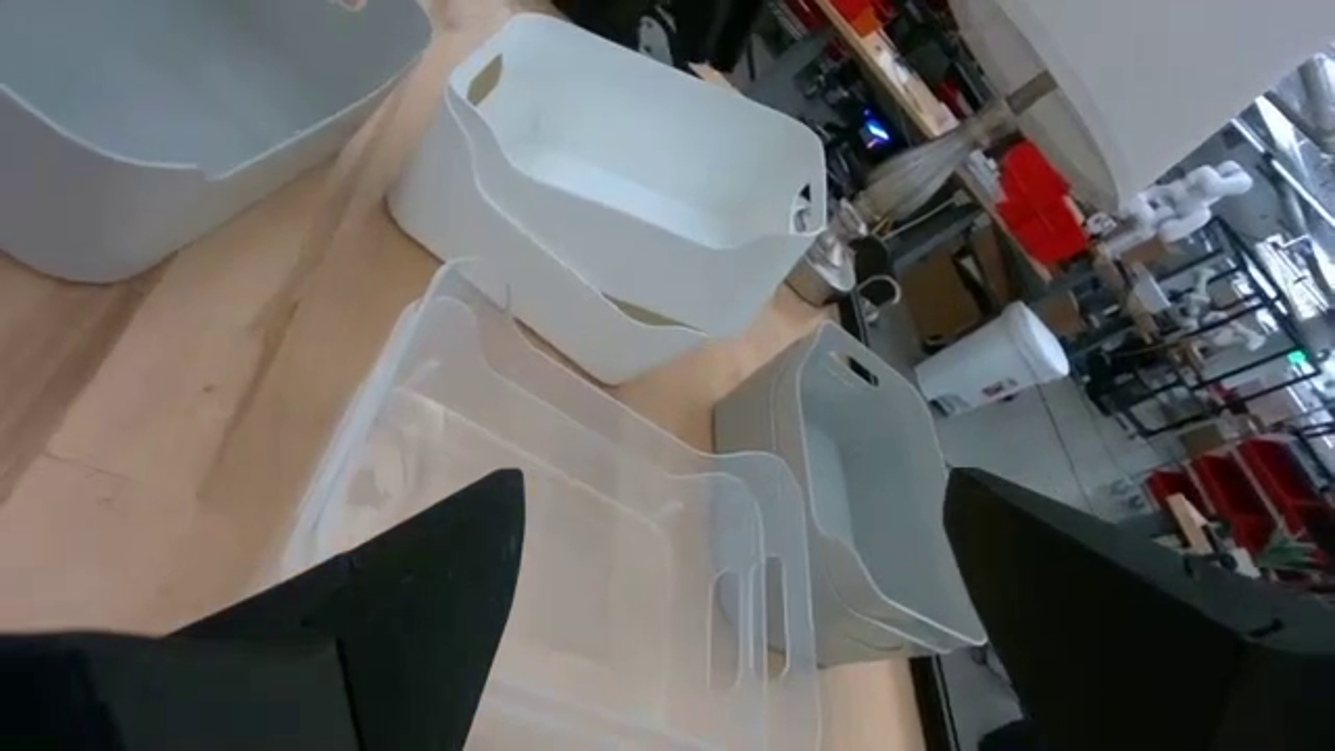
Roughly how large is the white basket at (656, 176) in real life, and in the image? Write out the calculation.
Real size ≈ 18.5 cm
Edges: (453, 103), (804, 249)
Apparent size = √((804 − 453)² + (249 − 103)²) = 380 px
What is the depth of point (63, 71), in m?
0.273
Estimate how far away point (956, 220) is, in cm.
320.9
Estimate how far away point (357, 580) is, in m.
0.067
